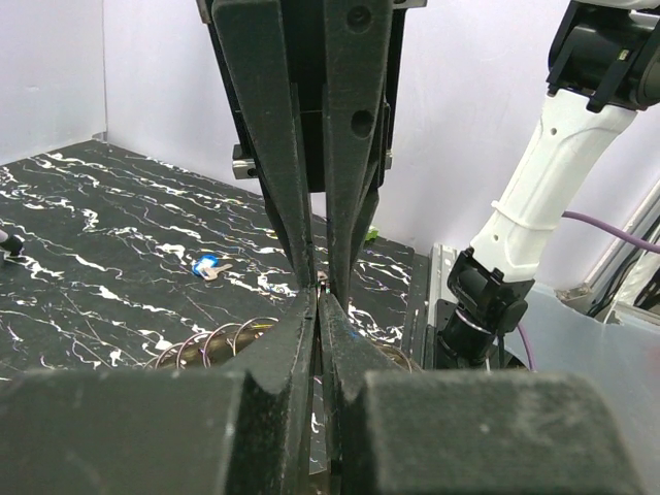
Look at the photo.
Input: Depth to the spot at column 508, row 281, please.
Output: 447 mm
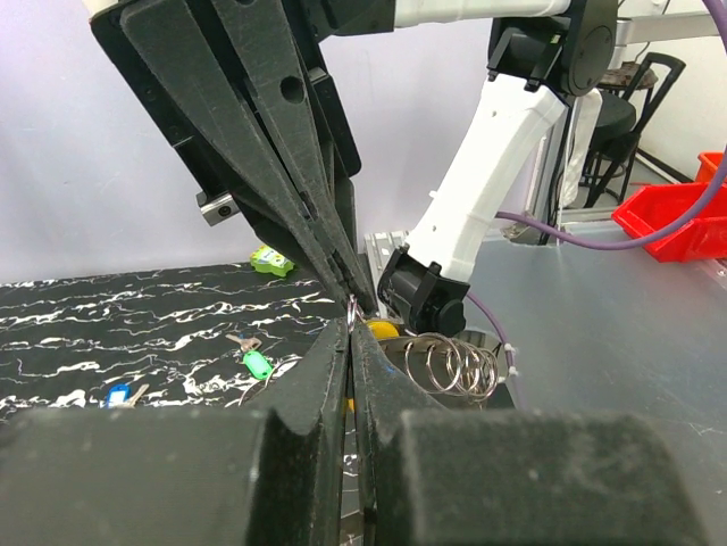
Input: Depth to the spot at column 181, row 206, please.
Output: 698 mm
